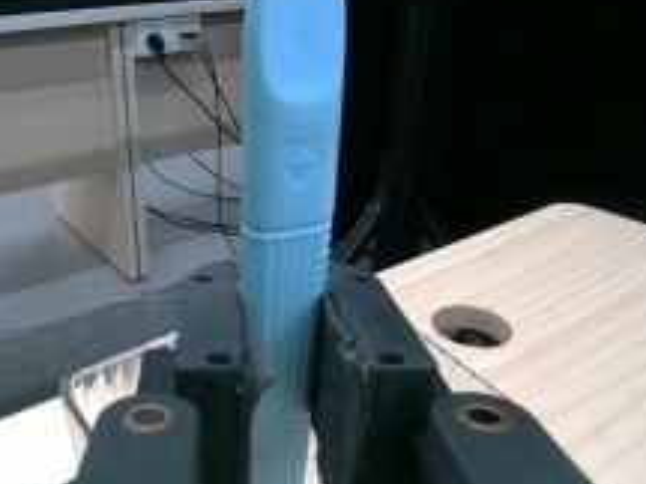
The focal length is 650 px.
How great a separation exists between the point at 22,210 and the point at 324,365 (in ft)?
7.50

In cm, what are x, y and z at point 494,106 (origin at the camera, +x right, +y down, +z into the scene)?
(32.4, -26.1, 132.7)

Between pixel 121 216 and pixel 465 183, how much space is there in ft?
2.86

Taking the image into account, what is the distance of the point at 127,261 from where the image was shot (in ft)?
5.72

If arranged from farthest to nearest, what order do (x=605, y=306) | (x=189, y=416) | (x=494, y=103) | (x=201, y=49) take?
(x=201, y=49) → (x=494, y=103) → (x=605, y=306) → (x=189, y=416)

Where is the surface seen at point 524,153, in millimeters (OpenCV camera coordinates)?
(370, -164, 1293)

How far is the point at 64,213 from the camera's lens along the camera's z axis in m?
2.04

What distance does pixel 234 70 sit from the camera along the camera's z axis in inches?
67.71

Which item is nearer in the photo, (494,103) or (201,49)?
(494,103)

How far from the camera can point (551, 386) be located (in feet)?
1.24

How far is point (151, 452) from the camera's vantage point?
0.06m

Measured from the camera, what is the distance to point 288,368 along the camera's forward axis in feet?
0.32

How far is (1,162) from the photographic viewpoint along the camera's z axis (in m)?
1.34

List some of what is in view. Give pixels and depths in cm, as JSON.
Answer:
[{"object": "toothbrush", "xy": [288, 135], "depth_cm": 8.4}]

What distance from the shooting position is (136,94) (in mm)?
1554

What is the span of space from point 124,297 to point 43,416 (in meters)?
1.42

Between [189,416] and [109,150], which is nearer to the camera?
[189,416]

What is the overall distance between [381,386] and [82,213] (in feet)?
6.50
